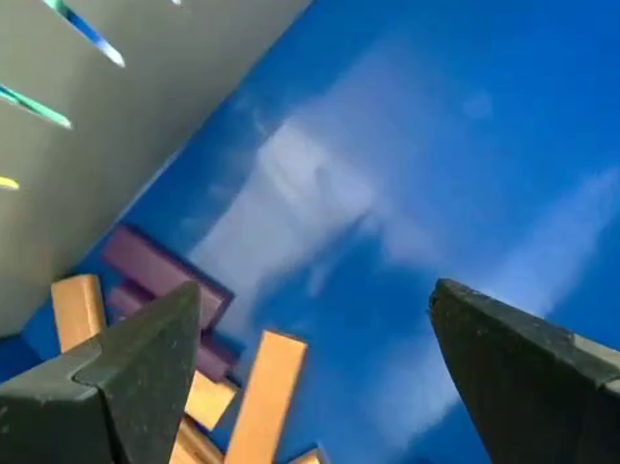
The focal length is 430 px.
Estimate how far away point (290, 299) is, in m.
0.241
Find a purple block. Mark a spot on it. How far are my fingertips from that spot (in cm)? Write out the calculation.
Where the fingertips would meet: pixel (323, 302), depth: about 10.9 cm
Purple block: pixel (216, 359), depth: about 23.0 cm
Ahead = object depth - fingertip depth = 23.0 - 10.9 = 12.1 cm
Right of the fingertips: about -4.6 cm
Down from the fingertips: about 5.2 cm
Total distance = sqrt(ahead^2 + right^2 + down^2) = sqrt(12.1^2 + (-4.6)^2 + 5.2^2) = 14.0 cm
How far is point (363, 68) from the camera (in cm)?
24.1
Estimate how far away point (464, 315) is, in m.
0.090
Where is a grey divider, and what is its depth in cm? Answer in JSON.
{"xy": [138, 108], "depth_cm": 19.2}
